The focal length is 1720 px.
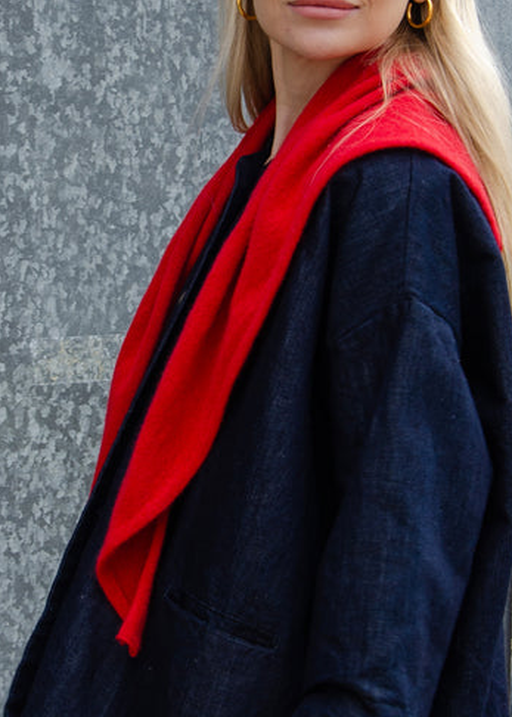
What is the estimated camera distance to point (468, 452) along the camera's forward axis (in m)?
1.60

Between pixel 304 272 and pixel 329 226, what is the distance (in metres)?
0.05

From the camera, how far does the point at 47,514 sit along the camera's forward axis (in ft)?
9.23

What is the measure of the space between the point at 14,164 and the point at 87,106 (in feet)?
0.55

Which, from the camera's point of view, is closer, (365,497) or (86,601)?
(365,497)

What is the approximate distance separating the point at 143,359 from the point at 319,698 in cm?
55

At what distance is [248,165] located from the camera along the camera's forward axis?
1.98m

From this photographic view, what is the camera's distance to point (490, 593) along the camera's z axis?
1664mm

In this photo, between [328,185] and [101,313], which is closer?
[328,185]

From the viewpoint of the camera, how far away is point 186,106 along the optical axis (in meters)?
2.94

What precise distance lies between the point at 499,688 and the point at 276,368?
42 cm

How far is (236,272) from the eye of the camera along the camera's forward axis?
1.76 m

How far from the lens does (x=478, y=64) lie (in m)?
1.84

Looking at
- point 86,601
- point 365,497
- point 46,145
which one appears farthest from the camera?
point 46,145

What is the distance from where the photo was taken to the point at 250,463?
64.9 inches

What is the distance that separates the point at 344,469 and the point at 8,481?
1245 millimetres

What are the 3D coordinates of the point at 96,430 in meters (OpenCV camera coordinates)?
(-0.27, 0.12, 2.86)

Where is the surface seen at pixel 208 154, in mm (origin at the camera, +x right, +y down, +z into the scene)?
(-82, -354, 2975)

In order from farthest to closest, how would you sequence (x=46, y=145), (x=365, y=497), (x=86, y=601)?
(x=46, y=145)
(x=86, y=601)
(x=365, y=497)

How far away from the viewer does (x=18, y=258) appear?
277cm

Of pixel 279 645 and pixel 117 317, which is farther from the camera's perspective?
pixel 117 317

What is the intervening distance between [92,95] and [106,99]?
28 millimetres

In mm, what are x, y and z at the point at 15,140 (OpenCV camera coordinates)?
(-386, -349, 2748)
